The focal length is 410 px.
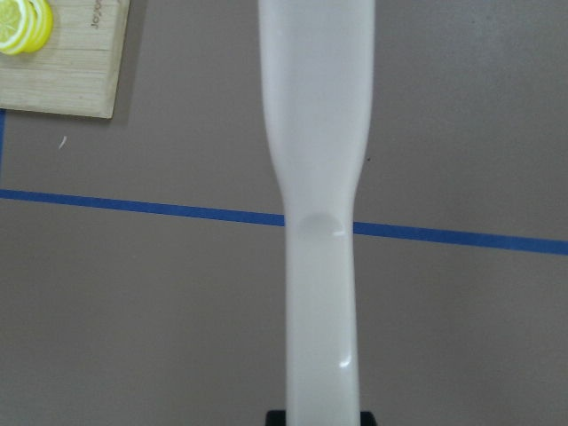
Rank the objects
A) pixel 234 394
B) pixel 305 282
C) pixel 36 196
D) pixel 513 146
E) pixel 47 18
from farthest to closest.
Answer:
pixel 36 196 → pixel 47 18 → pixel 234 394 → pixel 513 146 → pixel 305 282

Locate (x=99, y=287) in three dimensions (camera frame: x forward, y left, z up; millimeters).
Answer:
(397, 179, -73)

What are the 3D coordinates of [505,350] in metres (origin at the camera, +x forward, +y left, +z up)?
(0.303, -0.163, -0.103)

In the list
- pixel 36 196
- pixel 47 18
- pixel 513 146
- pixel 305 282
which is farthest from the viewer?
pixel 36 196

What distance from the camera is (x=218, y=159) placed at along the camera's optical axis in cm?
36.8

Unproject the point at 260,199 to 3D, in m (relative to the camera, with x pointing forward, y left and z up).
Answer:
(0.356, 0.021, 0.011)

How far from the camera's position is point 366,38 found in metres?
0.141

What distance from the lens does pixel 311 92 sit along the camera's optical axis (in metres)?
0.137

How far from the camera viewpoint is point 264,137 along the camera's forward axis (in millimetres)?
356

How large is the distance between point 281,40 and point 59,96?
1.148 ft

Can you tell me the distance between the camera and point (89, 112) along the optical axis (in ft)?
1.304

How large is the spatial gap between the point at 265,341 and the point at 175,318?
88mm

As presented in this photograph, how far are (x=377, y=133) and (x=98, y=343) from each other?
32.4 centimetres

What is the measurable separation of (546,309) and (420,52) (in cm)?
21.4

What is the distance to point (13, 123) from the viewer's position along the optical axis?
0.431 meters

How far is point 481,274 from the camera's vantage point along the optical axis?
0.308 metres

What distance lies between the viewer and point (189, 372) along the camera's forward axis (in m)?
0.370

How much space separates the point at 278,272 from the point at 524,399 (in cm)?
20.7

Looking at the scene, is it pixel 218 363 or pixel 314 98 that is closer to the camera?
pixel 314 98

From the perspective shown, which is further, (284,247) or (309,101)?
(284,247)

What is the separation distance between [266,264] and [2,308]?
0.973 ft

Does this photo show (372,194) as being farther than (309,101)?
Yes

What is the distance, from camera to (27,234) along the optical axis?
42.3 cm
